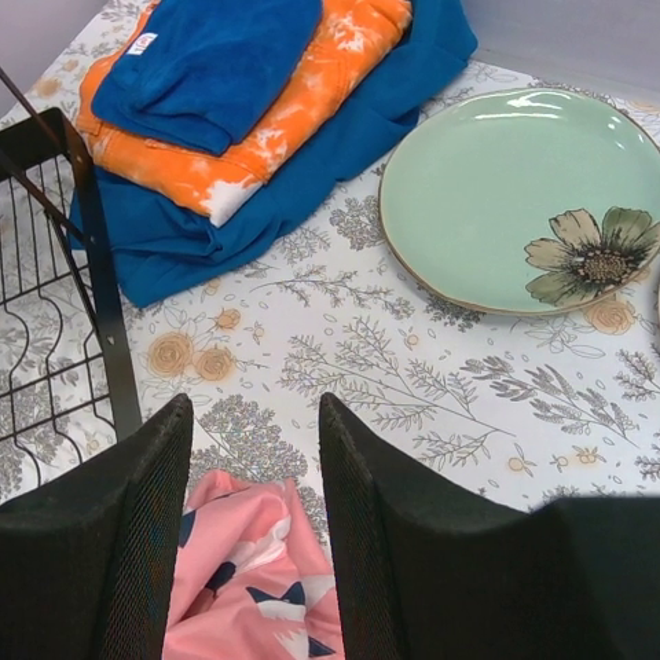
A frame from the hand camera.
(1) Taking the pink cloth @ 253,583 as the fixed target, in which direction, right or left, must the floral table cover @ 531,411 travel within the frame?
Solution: left
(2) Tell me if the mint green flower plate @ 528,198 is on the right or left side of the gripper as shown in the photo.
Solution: right
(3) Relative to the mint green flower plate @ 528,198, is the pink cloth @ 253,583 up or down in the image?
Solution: down
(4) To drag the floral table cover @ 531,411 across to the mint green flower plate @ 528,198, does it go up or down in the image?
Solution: up
